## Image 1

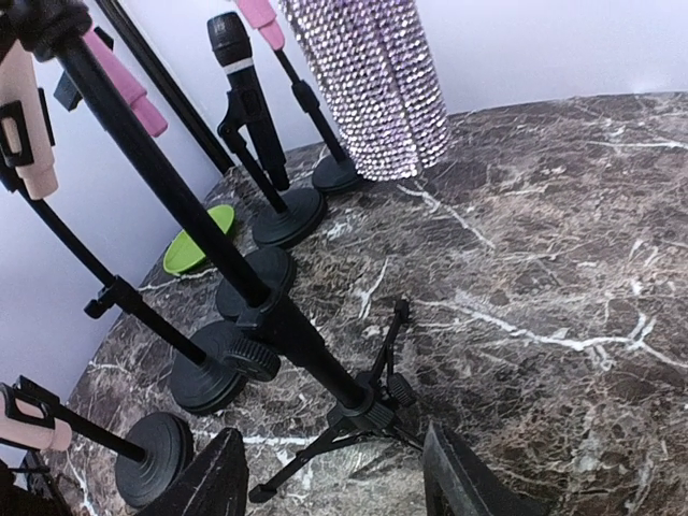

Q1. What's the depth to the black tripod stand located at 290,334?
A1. Estimated at 0.147 m.

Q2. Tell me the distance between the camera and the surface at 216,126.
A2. I'd say 0.763 m.

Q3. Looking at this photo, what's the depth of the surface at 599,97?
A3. The surface at 599,97 sits about 0.375 m away.

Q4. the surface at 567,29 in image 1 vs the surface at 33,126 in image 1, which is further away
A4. My answer is the surface at 567,29 in image 1.

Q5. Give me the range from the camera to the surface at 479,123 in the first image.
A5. 0.458 m from the camera.

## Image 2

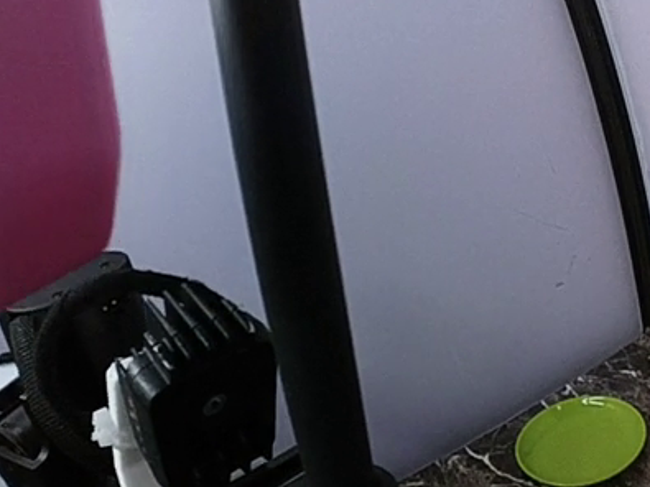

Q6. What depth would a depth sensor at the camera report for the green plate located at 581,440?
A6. Looks like 0.565 m.

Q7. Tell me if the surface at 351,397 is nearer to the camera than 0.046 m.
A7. No.

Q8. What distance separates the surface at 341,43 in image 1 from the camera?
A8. Depth: 0.087 m.

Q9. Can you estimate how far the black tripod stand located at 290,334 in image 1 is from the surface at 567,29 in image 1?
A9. About 0.516 m.

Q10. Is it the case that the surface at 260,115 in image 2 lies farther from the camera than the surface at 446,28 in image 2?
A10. No.

